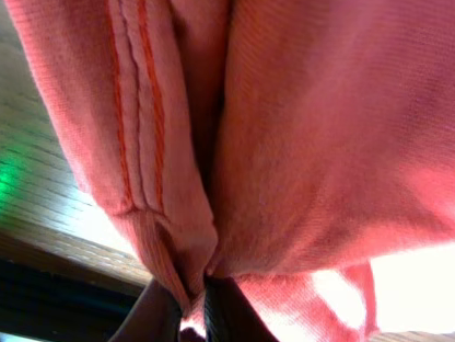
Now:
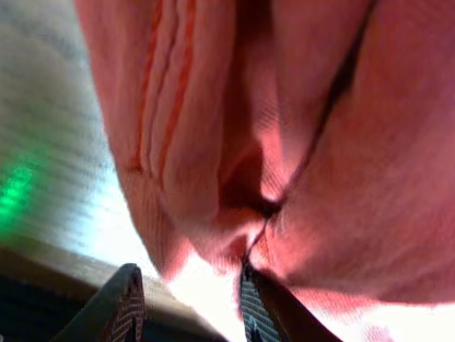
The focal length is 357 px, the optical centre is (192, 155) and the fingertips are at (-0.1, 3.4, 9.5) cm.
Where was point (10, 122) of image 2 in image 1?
out of view
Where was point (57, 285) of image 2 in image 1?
[40, 263]
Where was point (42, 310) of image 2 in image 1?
[28, 286]
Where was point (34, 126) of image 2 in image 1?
[13, 117]
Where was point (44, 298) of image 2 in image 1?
[30, 276]
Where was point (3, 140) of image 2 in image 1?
out of view
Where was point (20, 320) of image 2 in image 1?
[8, 294]
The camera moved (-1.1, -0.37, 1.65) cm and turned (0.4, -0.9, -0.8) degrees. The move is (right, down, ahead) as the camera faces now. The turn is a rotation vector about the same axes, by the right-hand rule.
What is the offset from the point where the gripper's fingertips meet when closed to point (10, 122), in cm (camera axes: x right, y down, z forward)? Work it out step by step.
Same point in image 1: out of view, so can't triangulate
Estimated depth ≈ 7.6 cm
Right of the camera = (x - centre x) · depth / focal length = (10 - 192) · 7.6 / 357 = -3.9 cm
Down from the camera = (y - centre y) · depth / focal length = (122 - 155) · 7.6 / 357 = -0.7 cm
Offset = (right, down, depth) - fingertips = (-3.9, -0.7, 7.6) - (-0.1, 3.4, 9.5) = (-3.8, -4.1, -1.9) cm
Would closing now pinch that exact spot? no
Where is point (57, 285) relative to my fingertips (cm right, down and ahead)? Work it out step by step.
Same point in image 1: (40, 263)
Lens distortion: small
Without the rotation = (40, 263) rotated by (-0.4, 0.9, 0.8) degrees = (45, 263)
Parallax in y = 263 - 285 = -22 px
Pixels from centre = 263 - 155 = 108 px
Depth = (focal length · move down - pixels from centre · move ahead) / parallax = (357 · (-0.37) - 108 · 1.65) / (-22) = (-132.09 - 178.2) / (-22) = -310.29 / (-22) = 14.1 cm
Right of the camera = (x - centre x) · depth / focal length = (57 - 192) · 14.1 / 357 = -5.3 cm
Down from the camera = (y - centre y) · depth / focal length = (285 - 155) · 14.1 / 357 = 5.1 cm
Offset = (right, down, depth) - fingertips = (-5.3, 5.1, 14.1) - (-0.1, 3.4, 9.5) = (-5.2, 1.7, 4.6) cm
Would closing now pinch that exact spot? no
